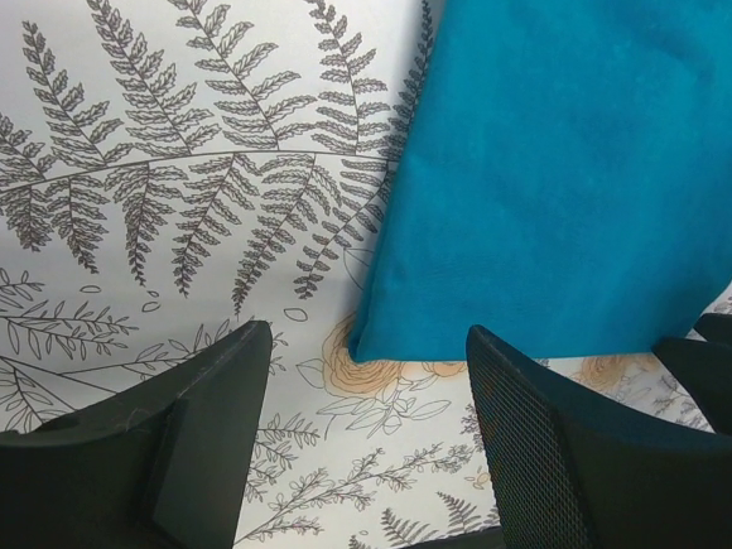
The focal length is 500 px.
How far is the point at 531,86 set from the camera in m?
0.16

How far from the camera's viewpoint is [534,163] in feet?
0.57

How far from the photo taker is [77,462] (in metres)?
0.05

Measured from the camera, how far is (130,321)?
0.482 feet

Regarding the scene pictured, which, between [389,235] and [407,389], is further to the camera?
[407,389]

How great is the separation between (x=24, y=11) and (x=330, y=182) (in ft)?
0.28

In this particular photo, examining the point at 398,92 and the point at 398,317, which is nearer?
the point at 398,92

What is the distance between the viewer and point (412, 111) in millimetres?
159

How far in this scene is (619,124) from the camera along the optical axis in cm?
17.9

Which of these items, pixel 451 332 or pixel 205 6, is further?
pixel 451 332

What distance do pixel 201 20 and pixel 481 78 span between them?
82 mm

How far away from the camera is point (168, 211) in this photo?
0.457 feet

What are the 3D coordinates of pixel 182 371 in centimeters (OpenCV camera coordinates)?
(-3.8, 2.0, 10.2)

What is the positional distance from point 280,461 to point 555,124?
0.16 meters

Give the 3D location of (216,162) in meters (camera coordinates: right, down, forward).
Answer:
(-0.042, -0.032, 0.140)

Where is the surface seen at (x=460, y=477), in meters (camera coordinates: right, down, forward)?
(0.047, 0.102, 0.247)

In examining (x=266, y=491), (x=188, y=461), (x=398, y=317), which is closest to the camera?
(x=188, y=461)

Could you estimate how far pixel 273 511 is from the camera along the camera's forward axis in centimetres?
20.2

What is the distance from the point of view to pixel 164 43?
0.405ft

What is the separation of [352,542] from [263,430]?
8.9cm

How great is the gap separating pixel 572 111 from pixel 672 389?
0.22 metres

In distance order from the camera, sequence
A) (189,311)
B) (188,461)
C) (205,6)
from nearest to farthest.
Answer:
(188,461)
(205,6)
(189,311)

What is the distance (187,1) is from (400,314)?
11.3cm
